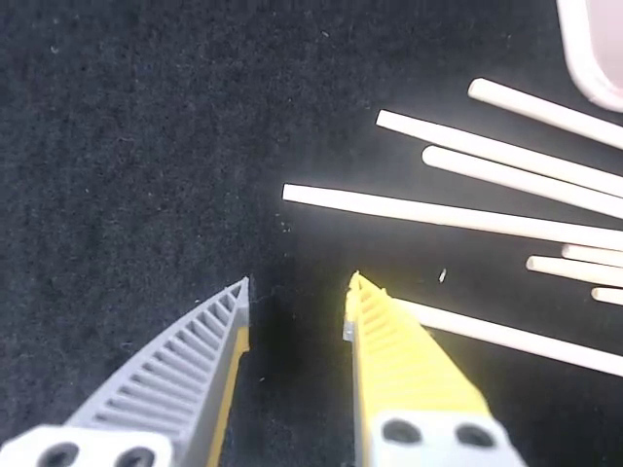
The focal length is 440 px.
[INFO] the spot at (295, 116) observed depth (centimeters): 14
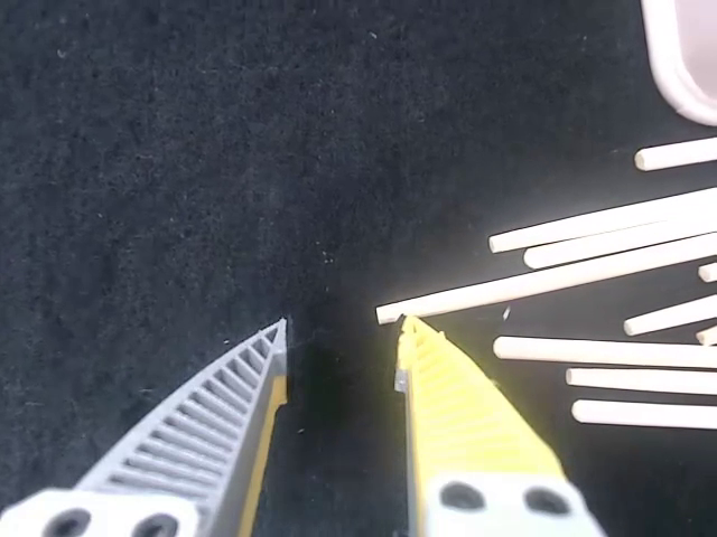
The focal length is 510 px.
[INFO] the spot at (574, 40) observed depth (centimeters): 14
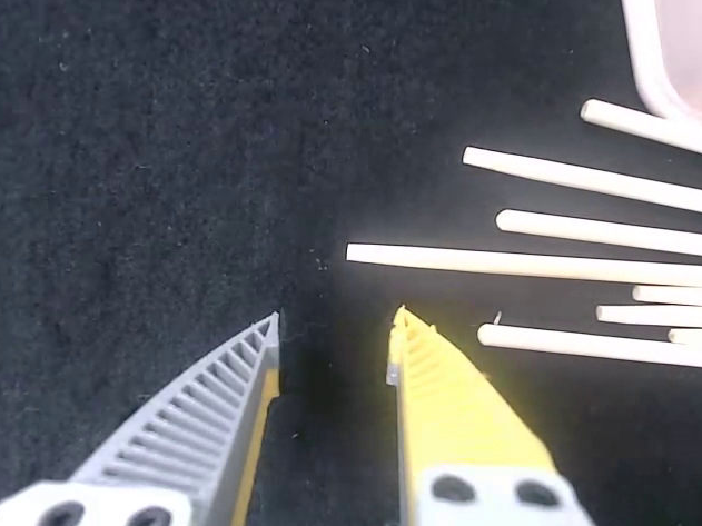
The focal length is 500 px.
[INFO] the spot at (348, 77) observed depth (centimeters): 14
